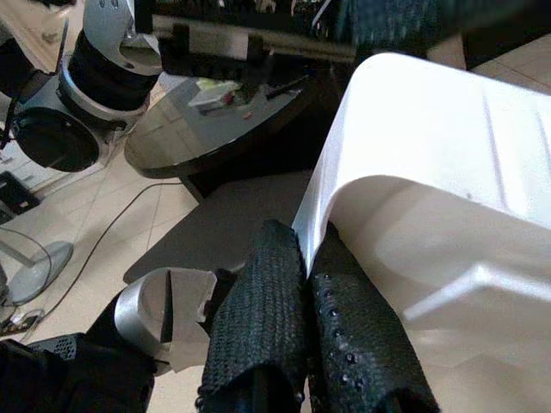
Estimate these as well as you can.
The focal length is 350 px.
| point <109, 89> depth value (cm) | 25.7 |
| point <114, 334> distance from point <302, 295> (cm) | 28.5 |
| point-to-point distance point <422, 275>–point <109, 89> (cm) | 25.8 |
